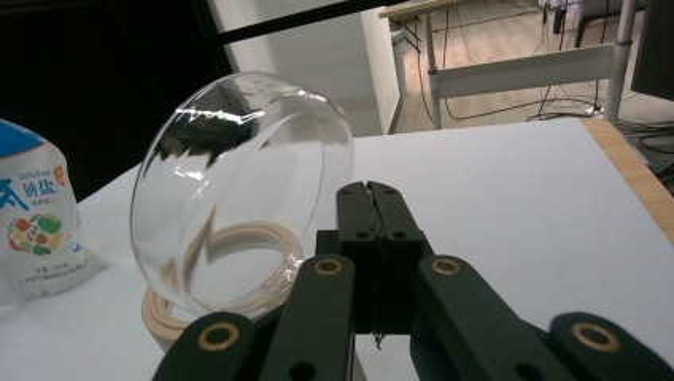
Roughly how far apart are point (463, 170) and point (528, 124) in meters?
0.133

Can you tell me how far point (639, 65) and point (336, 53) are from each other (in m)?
1.318

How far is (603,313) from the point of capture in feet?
0.669

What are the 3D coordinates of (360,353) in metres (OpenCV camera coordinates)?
(0.015, 0.104, 0.219)

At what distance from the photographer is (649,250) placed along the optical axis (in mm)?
234

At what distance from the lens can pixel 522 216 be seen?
11.42 inches

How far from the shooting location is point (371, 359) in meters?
0.214

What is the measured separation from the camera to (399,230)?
0.085 meters

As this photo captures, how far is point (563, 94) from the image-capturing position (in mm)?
1997

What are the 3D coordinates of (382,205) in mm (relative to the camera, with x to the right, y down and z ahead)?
(14, 5, 103)

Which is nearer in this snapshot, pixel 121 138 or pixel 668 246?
pixel 668 246

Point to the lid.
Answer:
(239, 191)

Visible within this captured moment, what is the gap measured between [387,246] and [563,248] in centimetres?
23.3

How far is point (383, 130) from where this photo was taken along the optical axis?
1858 mm

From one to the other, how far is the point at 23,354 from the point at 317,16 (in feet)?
3.198

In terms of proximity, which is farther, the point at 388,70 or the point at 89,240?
the point at 388,70

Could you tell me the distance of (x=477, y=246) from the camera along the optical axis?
10.73 inches

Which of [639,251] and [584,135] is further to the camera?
[584,135]
